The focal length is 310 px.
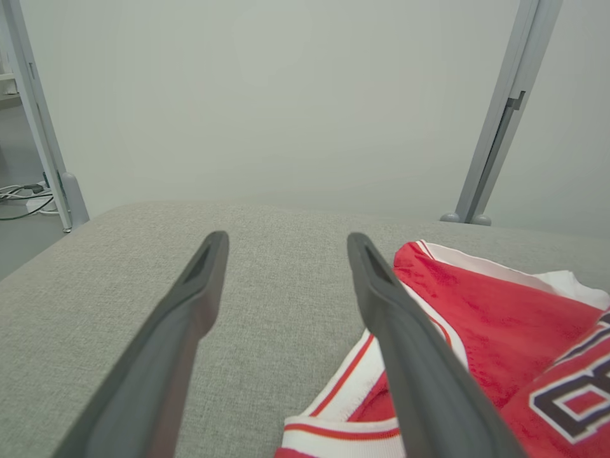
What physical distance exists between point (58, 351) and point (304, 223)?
264 mm

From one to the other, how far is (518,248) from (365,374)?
269mm

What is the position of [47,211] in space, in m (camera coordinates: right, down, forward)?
(-0.910, -0.061, 1.052)

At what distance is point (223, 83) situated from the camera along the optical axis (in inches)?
24.07

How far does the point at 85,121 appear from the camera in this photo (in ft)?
2.270

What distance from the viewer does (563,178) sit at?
0.627 meters

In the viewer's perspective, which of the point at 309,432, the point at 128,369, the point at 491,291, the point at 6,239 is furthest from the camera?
the point at 6,239

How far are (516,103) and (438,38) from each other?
0.195 m

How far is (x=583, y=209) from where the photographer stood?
655mm

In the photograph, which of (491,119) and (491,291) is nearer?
(491,291)

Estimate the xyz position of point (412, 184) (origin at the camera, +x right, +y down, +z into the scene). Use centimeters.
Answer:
(23.0, -9.5, 67.1)

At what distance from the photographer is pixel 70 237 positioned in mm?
363

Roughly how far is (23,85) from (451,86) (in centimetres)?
95.4

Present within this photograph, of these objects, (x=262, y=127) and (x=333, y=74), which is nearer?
(x=333, y=74)

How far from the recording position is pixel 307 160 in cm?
67.4

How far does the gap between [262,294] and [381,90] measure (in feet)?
1.589

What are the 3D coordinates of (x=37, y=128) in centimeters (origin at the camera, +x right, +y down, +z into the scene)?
(-71.7, -26.8, 78.3)

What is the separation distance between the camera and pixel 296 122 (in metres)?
0.635

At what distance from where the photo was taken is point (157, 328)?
6.8 centimetres

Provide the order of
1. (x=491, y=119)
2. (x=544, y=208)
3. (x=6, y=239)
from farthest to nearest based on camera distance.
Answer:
(x=6, y=239), (x=544, y=208), (x=491, y=119)

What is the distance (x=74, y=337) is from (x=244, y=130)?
20.66 inches

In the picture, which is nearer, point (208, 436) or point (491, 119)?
point (208, 436)

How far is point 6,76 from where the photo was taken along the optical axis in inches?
89.72
